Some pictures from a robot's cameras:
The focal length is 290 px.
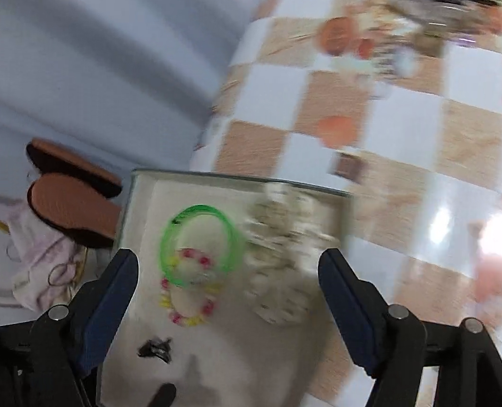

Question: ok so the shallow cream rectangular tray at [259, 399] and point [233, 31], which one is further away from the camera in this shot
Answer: point [233, 31]

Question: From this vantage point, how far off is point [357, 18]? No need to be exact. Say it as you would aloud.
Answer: twenty-three centimetres

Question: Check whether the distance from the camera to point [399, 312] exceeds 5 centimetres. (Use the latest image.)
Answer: yes

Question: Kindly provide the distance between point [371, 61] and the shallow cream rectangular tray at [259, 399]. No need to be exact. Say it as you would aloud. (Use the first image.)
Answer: thirty-one centimetres

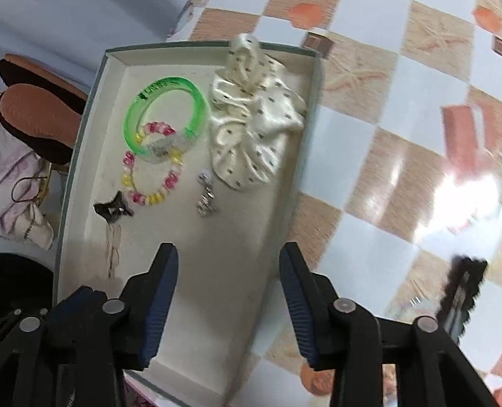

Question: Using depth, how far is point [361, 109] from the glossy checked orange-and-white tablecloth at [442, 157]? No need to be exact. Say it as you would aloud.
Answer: seven centimetres

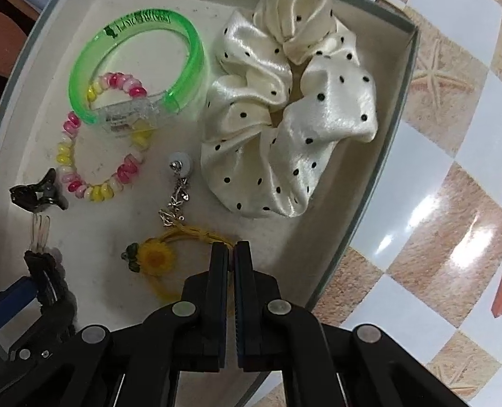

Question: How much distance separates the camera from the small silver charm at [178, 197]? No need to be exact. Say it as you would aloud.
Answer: fourteen centimetres

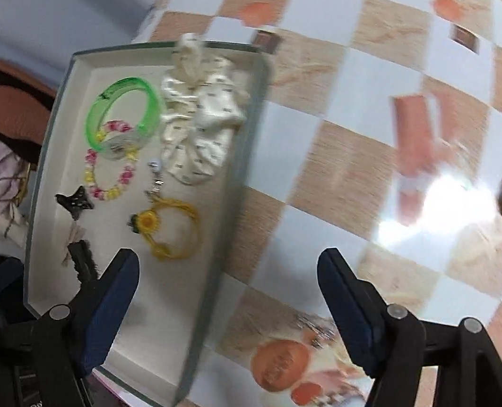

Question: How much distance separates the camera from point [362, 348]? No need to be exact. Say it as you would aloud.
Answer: eight centimetres

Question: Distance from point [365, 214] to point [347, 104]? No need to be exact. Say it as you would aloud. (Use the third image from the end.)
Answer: eight centimetres

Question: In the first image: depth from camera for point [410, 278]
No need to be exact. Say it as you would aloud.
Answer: nineteen centimetres

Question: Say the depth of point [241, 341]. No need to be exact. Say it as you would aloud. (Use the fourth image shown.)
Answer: twenty-one centimetres

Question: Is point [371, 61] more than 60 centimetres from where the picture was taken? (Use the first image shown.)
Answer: no

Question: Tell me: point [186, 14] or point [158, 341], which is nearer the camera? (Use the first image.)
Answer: point [158, 341]

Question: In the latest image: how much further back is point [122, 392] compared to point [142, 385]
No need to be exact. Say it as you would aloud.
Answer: three centimetres

